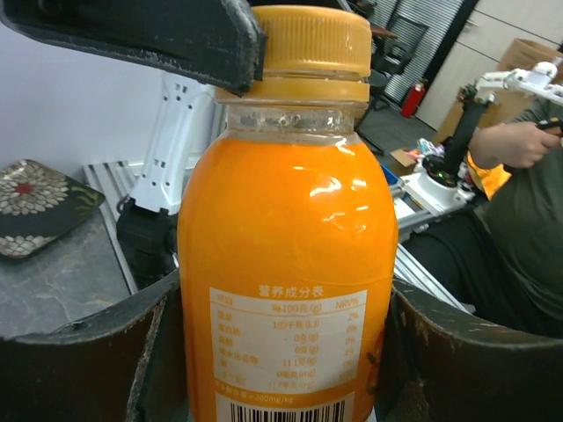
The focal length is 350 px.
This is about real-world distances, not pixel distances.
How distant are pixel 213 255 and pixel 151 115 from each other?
2.455 ft

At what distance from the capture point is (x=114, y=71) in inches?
25.03

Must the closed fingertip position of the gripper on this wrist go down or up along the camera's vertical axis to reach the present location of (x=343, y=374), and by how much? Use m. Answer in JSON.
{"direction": "down", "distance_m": 0.017}

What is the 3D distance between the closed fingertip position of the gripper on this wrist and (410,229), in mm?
810

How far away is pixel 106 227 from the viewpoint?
630 millimetres

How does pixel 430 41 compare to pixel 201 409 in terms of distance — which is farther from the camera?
pixel 430 41

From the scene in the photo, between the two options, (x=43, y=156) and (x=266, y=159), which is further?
(x=43, y=156)

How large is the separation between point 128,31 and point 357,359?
0.091 metres

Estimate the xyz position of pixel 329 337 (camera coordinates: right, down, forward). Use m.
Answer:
(0.010, 0.030, 0.081)

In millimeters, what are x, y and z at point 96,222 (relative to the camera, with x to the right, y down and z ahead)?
(-351, 20, 630)

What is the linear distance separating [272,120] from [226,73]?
0.048ft

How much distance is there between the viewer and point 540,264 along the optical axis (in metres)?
0.804

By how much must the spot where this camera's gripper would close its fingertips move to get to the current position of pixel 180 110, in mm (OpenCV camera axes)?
(-138, -153, 304)

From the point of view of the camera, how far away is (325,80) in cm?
7.7

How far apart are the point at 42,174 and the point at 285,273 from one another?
748 millimetres

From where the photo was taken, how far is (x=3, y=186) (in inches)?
23.95

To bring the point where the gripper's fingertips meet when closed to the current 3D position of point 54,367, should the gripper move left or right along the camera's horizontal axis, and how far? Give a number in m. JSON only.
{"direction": "left", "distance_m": 0.020}

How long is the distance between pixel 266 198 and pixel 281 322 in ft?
0.093

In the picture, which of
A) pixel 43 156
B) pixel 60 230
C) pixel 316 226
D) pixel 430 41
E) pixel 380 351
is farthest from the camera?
pixel 430 41

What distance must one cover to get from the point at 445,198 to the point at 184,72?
96.6 cm

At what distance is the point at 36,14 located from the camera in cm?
9.2

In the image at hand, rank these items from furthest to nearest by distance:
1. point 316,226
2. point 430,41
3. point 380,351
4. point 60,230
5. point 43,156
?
point 430,41, point 43,156, point 60,230, point 316,226, point 380,351

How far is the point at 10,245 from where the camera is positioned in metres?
0.530

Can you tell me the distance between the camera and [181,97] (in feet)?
1.473

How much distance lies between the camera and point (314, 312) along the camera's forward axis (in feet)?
0.257

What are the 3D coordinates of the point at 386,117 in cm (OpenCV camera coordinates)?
(104.8, -99.5, 360.8)

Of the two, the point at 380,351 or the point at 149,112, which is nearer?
the point at 380,351
